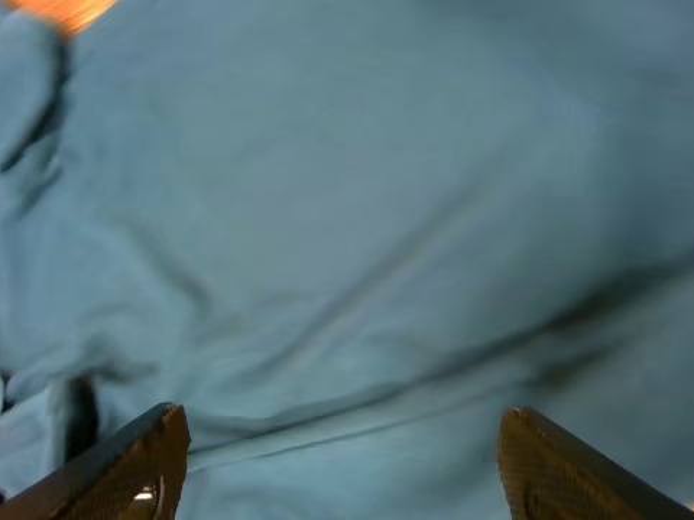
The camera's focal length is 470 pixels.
Prompt: In which direction and by how much should the end effector translate sideways to align with the cloth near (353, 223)?
Response: 0.006 m right

Prompt: Give me the range from the camera to the cloth.
Response: About 0.259 m

